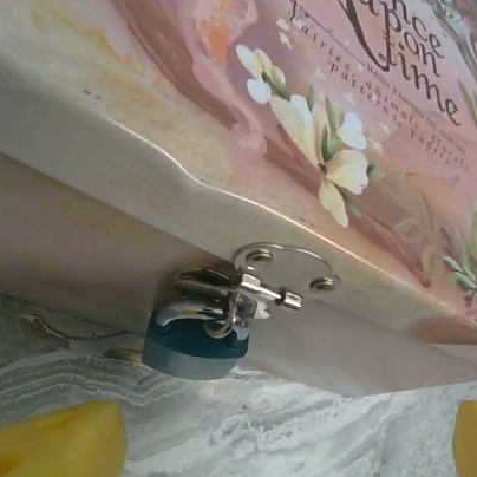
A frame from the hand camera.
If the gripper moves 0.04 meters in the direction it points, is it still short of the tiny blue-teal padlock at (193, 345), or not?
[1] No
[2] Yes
[1] No

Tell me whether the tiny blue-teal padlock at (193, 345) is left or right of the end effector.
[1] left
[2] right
[1] left

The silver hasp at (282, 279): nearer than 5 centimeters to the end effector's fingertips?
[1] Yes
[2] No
[1] Yes

